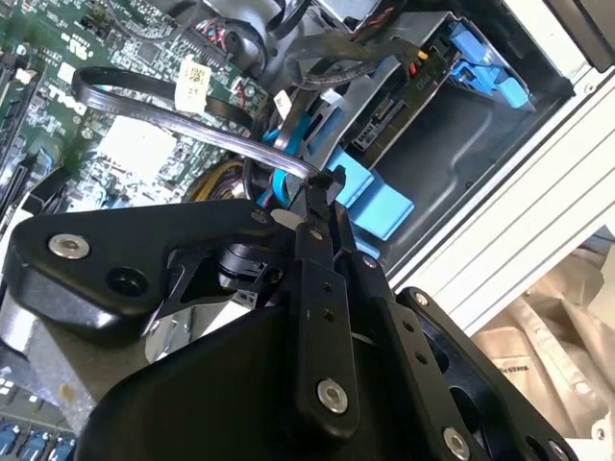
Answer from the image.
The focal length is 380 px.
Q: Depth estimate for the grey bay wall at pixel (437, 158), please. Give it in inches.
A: 9.1 inches
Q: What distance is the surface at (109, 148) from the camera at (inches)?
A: 11.3 inches
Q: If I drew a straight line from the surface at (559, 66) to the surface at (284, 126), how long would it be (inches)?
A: 5.1 inches
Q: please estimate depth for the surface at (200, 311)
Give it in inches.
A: 9.2 inches
